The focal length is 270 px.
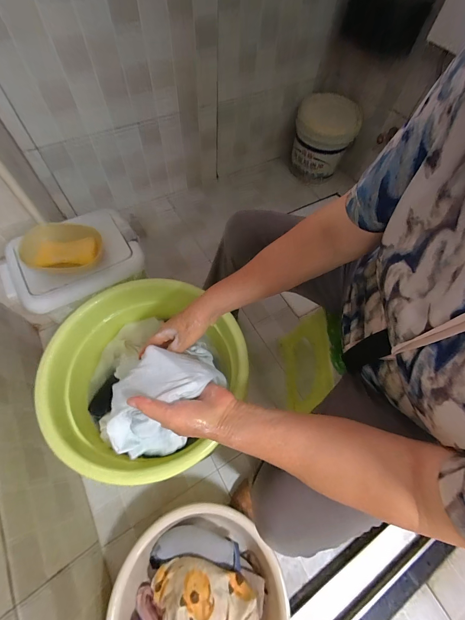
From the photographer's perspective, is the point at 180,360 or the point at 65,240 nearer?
the point at 180,360

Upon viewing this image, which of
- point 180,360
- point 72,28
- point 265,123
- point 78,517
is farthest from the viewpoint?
point 265,123

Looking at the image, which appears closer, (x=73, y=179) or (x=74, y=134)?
(x=74, y=134)

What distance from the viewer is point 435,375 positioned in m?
0.246

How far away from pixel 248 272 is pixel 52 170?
850mm

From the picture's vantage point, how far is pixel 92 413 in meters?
0.549

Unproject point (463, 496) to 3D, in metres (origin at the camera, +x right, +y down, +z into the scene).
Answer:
(0.181, 0.146, 0.211)

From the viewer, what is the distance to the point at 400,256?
10.95 inches

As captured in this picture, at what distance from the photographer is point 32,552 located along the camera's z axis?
41.5cm

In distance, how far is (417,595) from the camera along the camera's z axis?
57.5cm

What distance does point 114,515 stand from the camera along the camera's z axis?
634 mm

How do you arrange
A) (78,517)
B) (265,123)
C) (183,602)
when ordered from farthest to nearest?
(265,123) > (78,517) > (183,602)

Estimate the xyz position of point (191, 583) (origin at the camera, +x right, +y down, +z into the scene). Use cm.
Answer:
(-7.7, 50.8, 49.9)

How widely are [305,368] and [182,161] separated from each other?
2.921ft

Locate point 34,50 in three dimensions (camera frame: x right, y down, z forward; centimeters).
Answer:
(-54.0, -70.9, 73.4)

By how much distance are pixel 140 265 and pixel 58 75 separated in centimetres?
62.4

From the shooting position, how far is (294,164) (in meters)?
1.140

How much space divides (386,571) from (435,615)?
0.423 feet

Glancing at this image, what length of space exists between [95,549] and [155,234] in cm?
95.8

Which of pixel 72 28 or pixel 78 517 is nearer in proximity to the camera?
pixel 78 517

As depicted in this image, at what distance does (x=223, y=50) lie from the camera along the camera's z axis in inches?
30.98

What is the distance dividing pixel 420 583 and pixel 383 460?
60.2 cm

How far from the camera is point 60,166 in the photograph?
86.4cm
